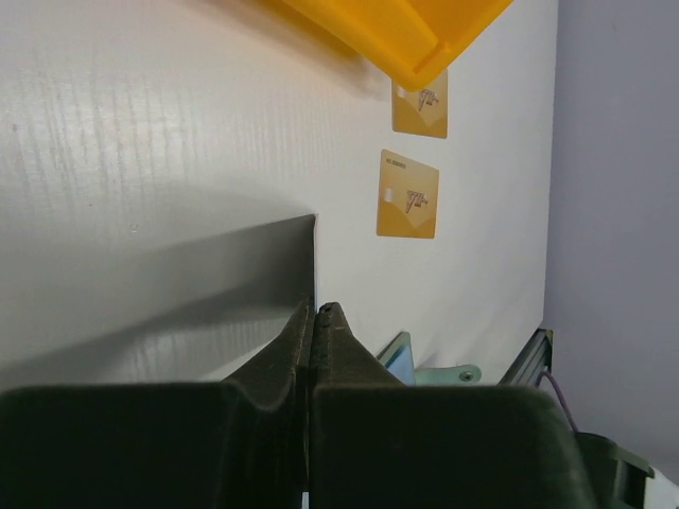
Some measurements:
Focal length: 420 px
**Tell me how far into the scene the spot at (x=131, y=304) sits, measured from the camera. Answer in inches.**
Close to 5.5 inches.

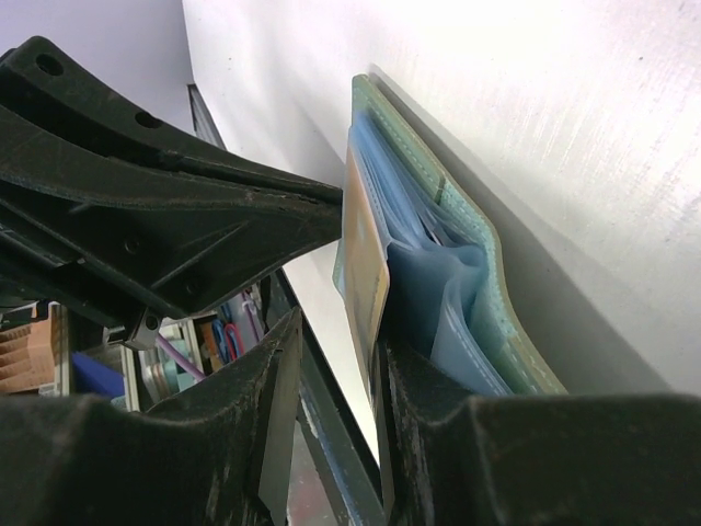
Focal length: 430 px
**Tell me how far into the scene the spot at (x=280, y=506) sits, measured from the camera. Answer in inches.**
Close to 4.0 inches.

